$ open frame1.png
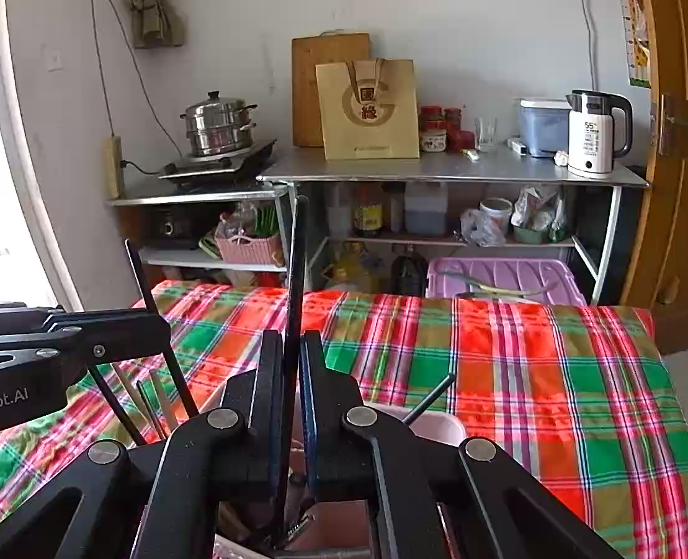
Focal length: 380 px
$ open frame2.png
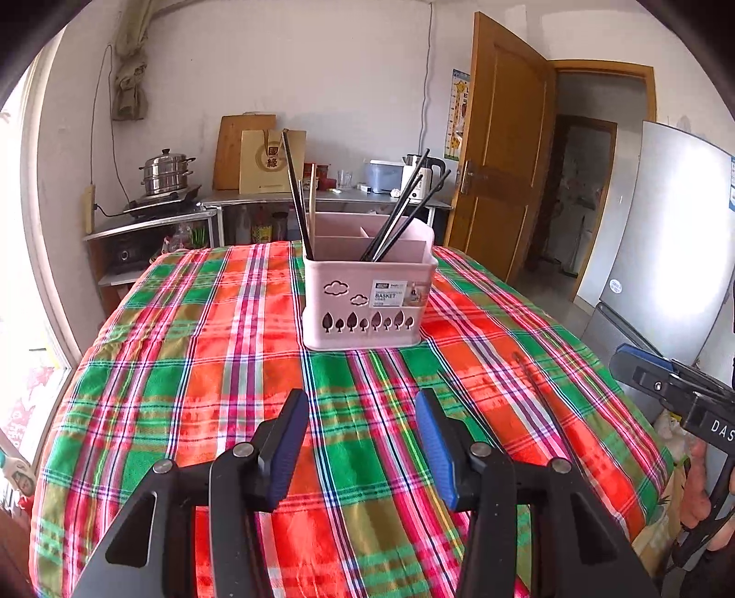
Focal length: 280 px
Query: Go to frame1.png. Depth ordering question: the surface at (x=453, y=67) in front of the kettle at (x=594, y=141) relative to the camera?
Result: no
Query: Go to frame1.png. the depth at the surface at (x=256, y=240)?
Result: 3.9 ft
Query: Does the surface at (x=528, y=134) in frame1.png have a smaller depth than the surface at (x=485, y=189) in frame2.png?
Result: yes
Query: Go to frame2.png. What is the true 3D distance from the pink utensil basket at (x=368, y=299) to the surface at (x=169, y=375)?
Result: 0.8 ft
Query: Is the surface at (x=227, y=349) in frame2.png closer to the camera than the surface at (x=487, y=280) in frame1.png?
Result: yes
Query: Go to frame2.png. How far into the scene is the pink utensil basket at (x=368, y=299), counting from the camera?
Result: 1.0 ft
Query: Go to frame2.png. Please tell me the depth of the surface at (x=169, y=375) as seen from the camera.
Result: 0.8 ft
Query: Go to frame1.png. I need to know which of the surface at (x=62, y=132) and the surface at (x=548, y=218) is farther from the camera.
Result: the surface at (x=548, y=218)
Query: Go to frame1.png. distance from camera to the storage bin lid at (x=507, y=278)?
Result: 4.0 ft
